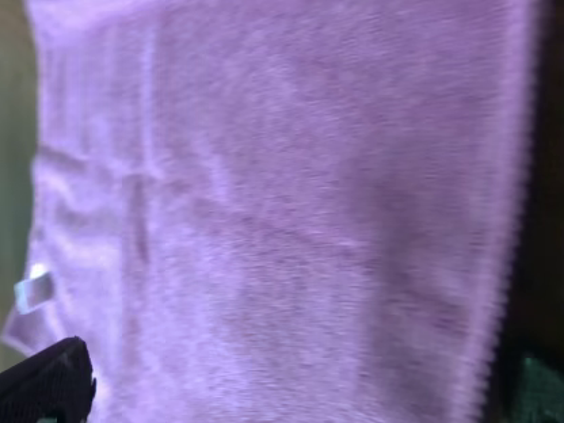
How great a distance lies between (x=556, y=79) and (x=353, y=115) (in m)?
0.050

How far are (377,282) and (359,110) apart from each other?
4.7cm

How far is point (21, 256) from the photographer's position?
13.52 inches

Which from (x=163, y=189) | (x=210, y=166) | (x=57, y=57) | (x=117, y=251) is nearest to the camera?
(x=210, y=166)

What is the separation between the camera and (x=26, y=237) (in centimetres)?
33.1

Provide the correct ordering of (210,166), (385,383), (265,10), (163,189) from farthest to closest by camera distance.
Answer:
1. (163,189)
2. (210,166)
3. (265,10)
4. (385,383)

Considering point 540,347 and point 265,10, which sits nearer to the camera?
point 540,347

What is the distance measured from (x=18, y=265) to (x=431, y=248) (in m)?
0.344

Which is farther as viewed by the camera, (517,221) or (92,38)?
(92,38)

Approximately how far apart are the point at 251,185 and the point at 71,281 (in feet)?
0.543

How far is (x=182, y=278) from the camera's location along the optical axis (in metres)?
0.178

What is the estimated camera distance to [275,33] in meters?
0.140

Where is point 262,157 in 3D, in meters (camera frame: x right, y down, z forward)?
(-0.006, -0.018, 0.146)

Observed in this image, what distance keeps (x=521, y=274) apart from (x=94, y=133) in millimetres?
215

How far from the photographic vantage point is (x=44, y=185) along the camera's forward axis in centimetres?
29.1

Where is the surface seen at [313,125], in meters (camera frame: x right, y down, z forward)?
(0.010, -0.026, 0.131)

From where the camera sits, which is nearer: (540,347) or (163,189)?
(540,347)

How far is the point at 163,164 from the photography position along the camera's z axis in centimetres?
18.7

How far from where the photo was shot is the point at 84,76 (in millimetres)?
244

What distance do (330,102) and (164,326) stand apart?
119mm

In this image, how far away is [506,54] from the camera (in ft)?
0.304

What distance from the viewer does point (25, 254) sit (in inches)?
13.18

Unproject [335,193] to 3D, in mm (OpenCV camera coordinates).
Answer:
(15, -5, 126)
